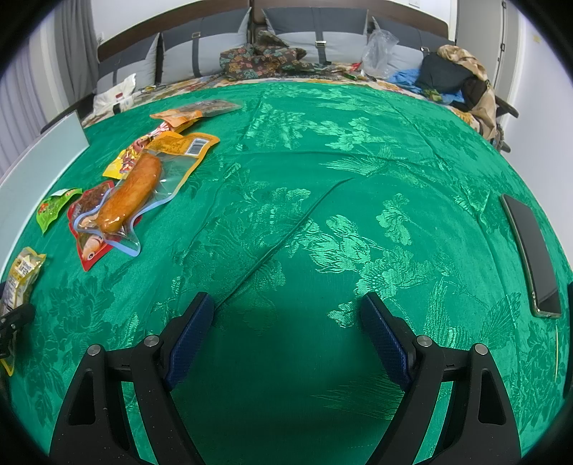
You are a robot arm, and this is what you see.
Input: What's the distance from my viewpoint to the surface at column 140, row 124, in cm? Round it.
Output: 34
Input: Which object, the surface at column 179, row 111 or the surface at column 266, row 95, has more distance to the camera?
Output: surface at column 266, row 95
Input: From this vantage point, how far off is the surface at column 270, row 375, in cm? Round it.
Output: 10
Input: Is the surface at column 301, row 220 more remote from the camera than the surface at column 453, row 332? True or false?
Output: True
Input: The surface at column 346, row 360 — depth, in cm? Round it.
Output: 10
Input: How far off is the surface at column 270, row 375 from the surface at column 179, row 111, in cm? Round it.
Output: 36
